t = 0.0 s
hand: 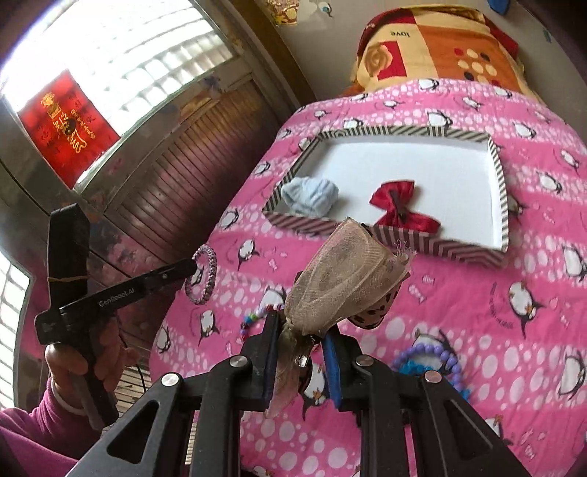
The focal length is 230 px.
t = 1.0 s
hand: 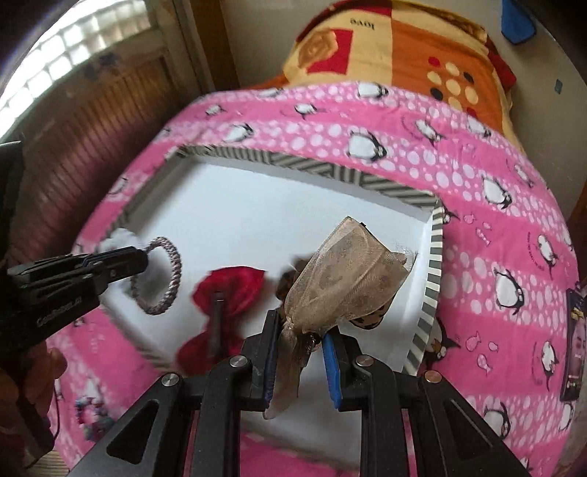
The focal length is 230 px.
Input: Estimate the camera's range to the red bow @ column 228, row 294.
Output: It's about 17.0 centimetres away.
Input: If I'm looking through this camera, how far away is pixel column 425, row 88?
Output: Looks like 26.6 centimetres.
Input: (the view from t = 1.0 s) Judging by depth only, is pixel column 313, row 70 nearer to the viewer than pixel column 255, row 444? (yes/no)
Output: no
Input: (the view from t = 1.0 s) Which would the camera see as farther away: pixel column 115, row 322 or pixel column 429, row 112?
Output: I think pixel column 429, row 112.
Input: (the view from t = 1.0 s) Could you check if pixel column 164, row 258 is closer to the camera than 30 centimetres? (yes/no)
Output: yes
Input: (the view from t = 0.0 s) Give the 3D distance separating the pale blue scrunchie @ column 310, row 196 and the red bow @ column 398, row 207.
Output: Around 12.1 centimetres.
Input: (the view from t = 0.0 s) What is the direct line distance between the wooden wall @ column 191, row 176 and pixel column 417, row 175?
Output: 50.5 centimetres
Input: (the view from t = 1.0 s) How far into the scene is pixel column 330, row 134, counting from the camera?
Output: 26.9 centimetres, roughly.
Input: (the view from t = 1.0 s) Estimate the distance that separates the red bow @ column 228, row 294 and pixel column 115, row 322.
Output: I'd say 11.2 centimetres.
